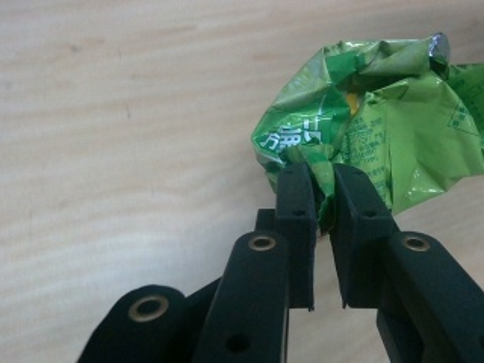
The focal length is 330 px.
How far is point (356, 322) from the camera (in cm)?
15.2
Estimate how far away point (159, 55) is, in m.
0.25
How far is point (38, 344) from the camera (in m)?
0.14
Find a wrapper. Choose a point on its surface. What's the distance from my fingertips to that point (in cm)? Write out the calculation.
Where the fingertips would meet: at (316, 203), depth ≈ 11.4 cm
Wrapper: at (400, 114), depth ≈ 12.2 cm
Forward = object depth − fingertip depth = 12.2 − 11.4 = 0.8 cm
Right of the fingertips ≈ 3.2 cm
Down from the fingertips ≈ -3.3 cm
Straight-line distance = √(forward² + right² + down²) = √(0.8² + 3.2² + (-3.3)²) = 4.7 cm
